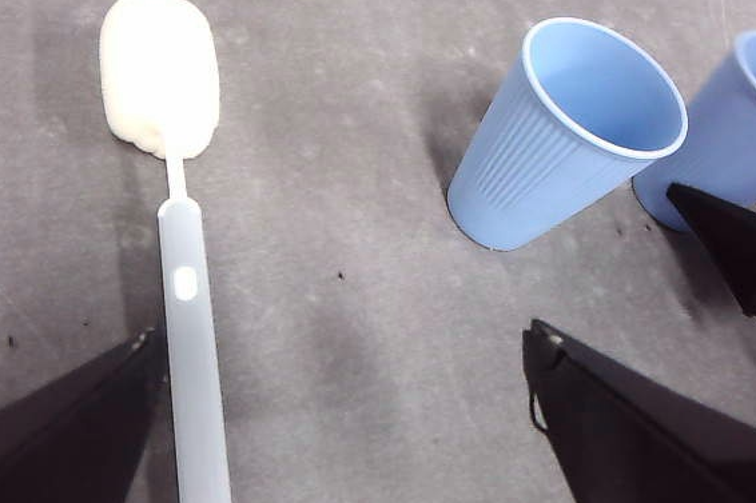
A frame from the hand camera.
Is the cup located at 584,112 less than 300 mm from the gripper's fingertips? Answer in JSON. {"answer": true}
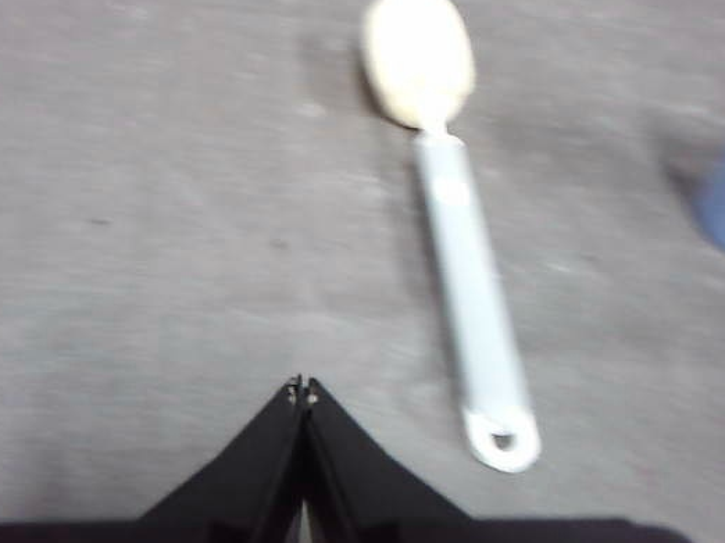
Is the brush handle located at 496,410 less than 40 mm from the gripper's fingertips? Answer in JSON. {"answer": false}
